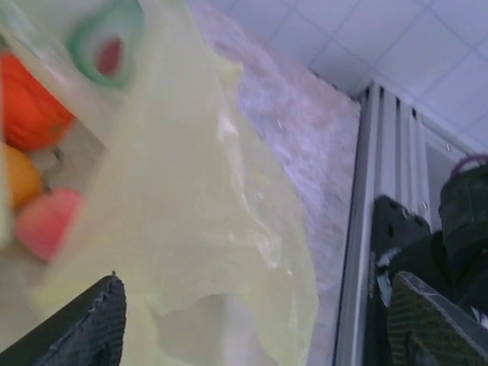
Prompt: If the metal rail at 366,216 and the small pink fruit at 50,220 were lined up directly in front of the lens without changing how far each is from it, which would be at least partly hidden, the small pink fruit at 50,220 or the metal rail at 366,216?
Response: The metal rail

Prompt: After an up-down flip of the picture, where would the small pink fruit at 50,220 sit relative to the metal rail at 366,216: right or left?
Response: Left

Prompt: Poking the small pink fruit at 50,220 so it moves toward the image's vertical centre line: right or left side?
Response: Left

